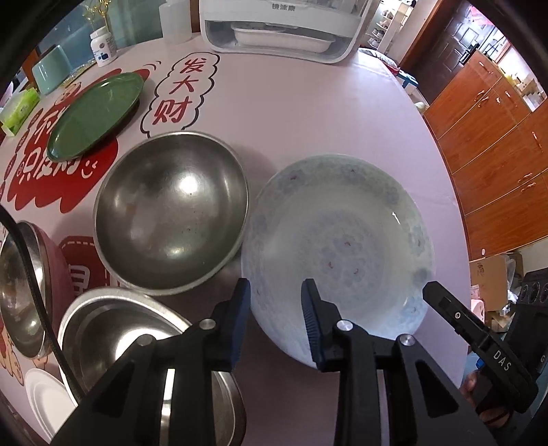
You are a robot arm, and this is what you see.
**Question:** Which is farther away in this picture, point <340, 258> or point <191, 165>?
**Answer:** Point <340, 258> is farther.

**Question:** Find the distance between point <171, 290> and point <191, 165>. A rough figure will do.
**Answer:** Just about 8 cm.

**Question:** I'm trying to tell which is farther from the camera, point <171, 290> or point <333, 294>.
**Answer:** Point <333, 294> lies farther out.

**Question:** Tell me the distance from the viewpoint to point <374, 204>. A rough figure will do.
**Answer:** Close to 18 cm.

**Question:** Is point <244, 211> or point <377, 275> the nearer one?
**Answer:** Point <244, 211>, I think.

